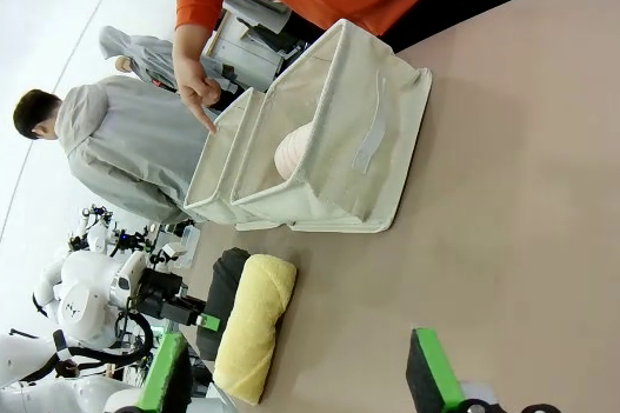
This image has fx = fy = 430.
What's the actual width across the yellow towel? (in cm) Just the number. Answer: 7.1
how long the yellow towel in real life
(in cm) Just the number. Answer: 21.2
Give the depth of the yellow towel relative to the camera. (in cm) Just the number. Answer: 60.7
